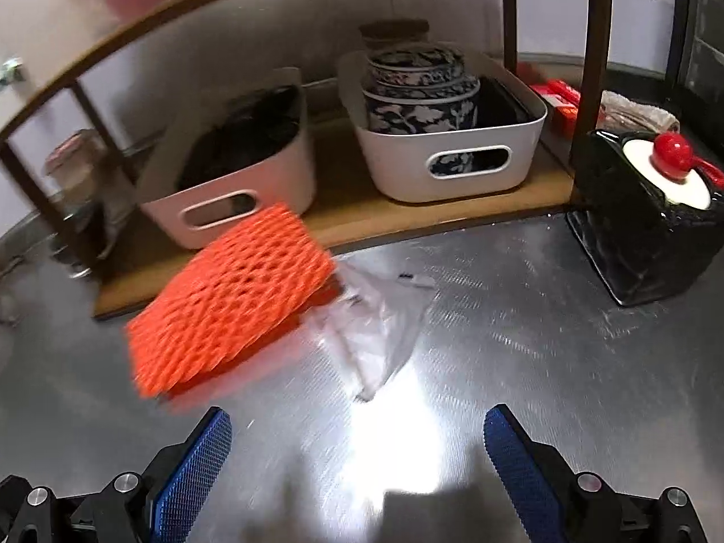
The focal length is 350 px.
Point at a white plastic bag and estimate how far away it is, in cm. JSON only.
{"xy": [370, 330], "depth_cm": 17.3}
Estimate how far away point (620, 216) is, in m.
0.162
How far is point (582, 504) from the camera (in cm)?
6.1
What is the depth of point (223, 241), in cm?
20.8
